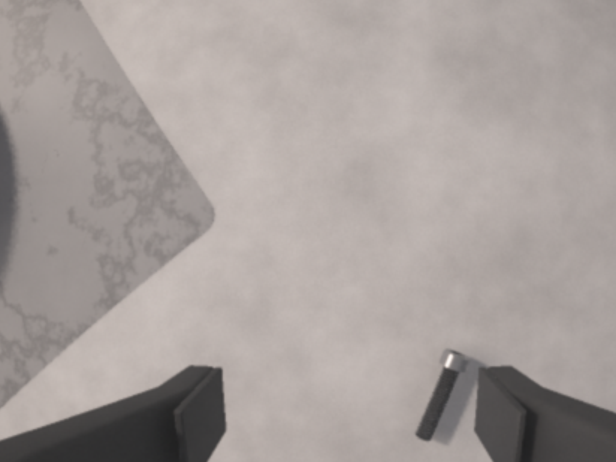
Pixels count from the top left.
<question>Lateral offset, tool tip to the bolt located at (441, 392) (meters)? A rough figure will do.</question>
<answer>right: 0.05 m</answer>
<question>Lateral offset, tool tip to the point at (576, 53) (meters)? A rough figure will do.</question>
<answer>right: 0.14 m</answer>
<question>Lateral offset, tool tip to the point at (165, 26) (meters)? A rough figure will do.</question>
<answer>left: 0.11 m</answer>
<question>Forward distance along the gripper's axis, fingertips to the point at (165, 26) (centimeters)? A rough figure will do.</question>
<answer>around 12 cm</answer>
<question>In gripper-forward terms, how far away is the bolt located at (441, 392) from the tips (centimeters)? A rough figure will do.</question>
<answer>around 10 cm</answer>
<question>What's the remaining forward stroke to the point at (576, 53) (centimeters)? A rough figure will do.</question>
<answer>around 12 cm</answer>
